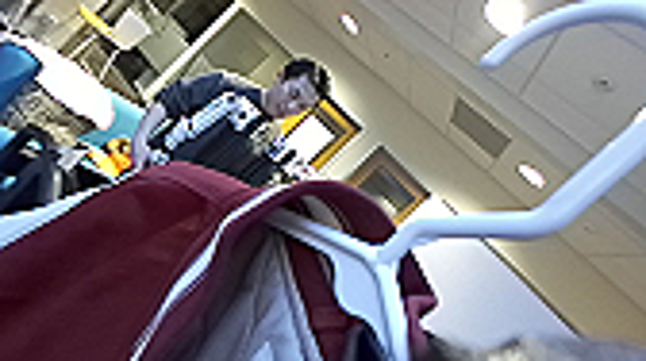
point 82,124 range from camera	5.5ft
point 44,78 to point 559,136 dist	9.6ft
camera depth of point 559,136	7.5ft
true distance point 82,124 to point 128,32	6.6ft
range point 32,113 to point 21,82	0.4ft
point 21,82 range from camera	4.8ft
